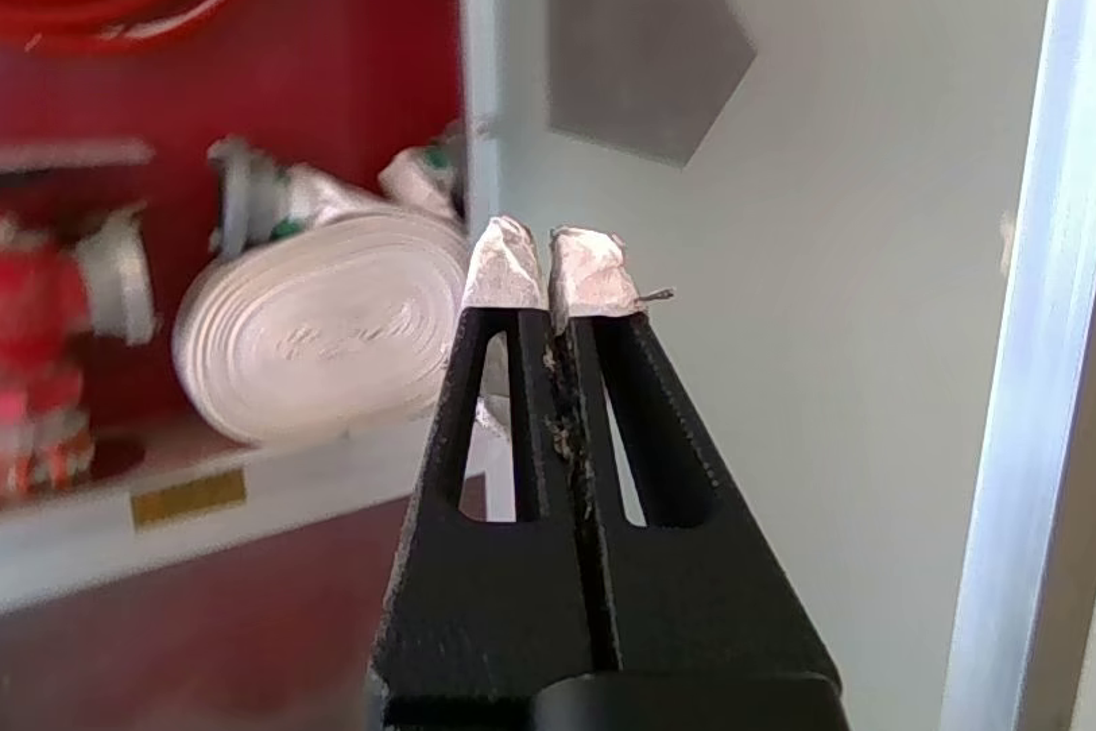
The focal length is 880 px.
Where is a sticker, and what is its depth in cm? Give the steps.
Position in the image: (188, 498)
Edge pixels: (132, 514), (245, 485)
Apparent size = sqrt((245 - 132)^2 + (514 - 485)^2) = 117 px
True size ≈ 9.0 cm
Depth = focal length * true size / apparent size = 880 * 9.0 / 117 = 67.7 cm
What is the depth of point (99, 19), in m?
0.672
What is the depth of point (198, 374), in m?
0.726
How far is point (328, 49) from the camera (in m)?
0.819
